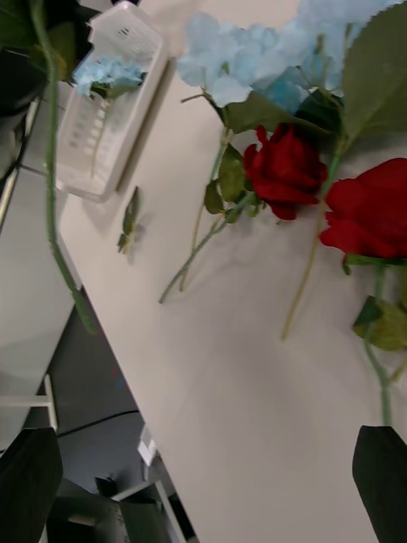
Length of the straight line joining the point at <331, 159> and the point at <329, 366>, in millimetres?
195 mm

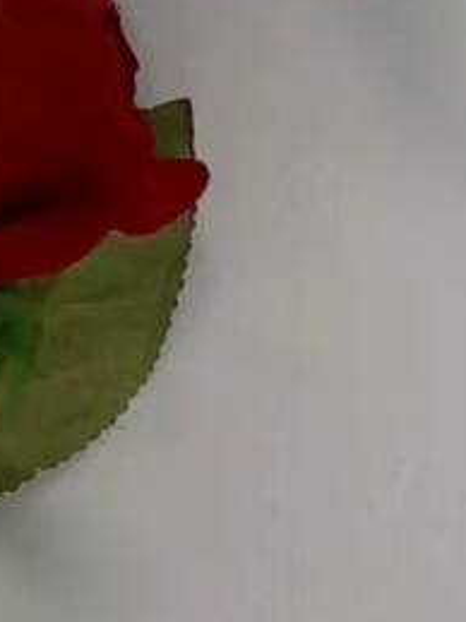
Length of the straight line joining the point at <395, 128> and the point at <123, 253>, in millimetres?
50 mm

